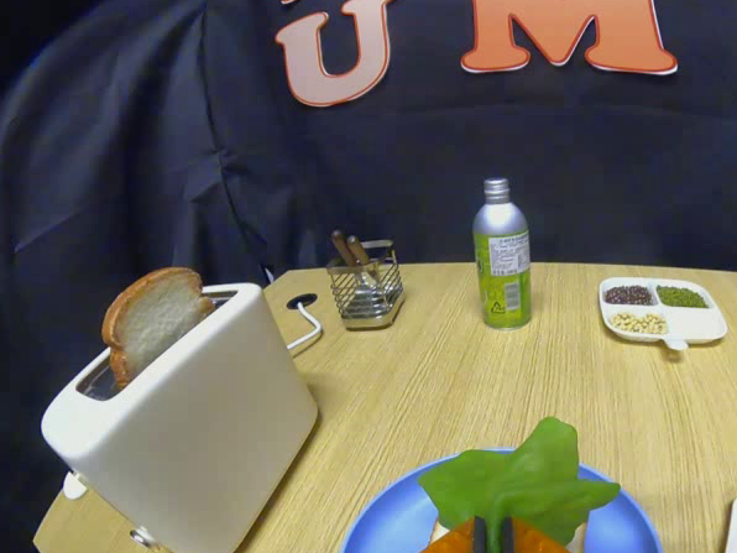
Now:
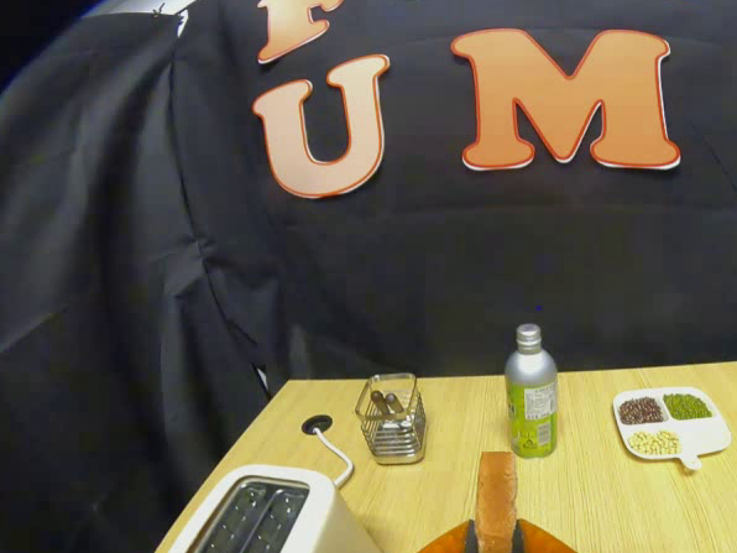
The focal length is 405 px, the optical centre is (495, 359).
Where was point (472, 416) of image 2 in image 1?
[452, 292]
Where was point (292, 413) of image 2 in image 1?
[282, 294]
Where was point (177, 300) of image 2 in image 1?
[194, 204]
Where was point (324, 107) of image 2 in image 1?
[338, 31]
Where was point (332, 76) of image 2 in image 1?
[345, 6]
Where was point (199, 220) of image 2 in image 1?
[221, 135]
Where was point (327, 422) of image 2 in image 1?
[311, 299]
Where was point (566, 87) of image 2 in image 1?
[560, 5]
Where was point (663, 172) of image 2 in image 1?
[660, 78]
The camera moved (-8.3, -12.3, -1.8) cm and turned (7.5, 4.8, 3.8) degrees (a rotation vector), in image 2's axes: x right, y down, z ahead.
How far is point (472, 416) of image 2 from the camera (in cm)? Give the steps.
Match in image 1: (452, 292)
Lens distortion: too large to triangulate
Estimated depth ≈ 61.3 cm
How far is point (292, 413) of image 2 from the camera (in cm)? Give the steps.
Match in image 1: (282, 294)
Lens distortion: too large to triangulate
Estimated depth ≈ 65.0 cm
